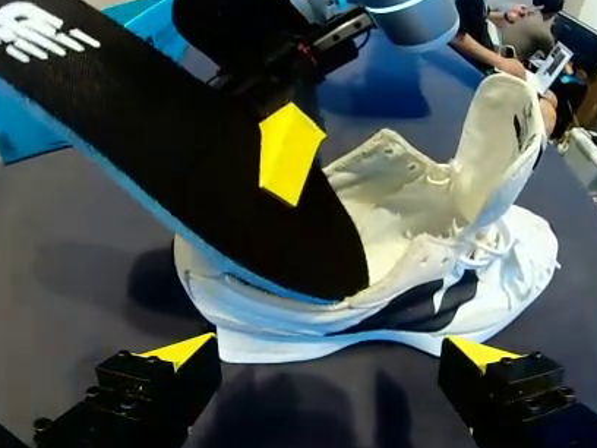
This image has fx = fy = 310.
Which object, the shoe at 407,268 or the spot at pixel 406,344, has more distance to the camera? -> It's the spot at pixel 406,344.
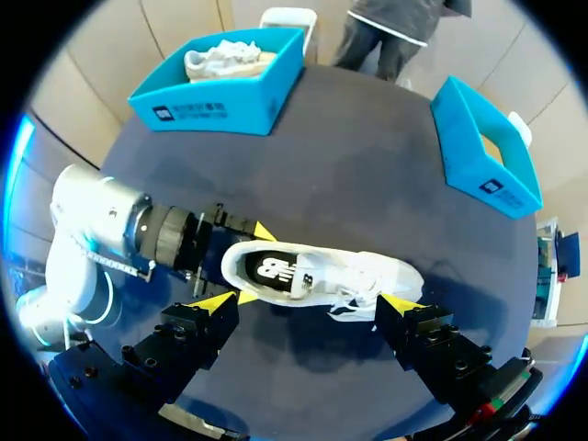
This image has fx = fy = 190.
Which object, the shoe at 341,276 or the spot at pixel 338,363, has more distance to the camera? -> It's the spot at pixel 338,363.
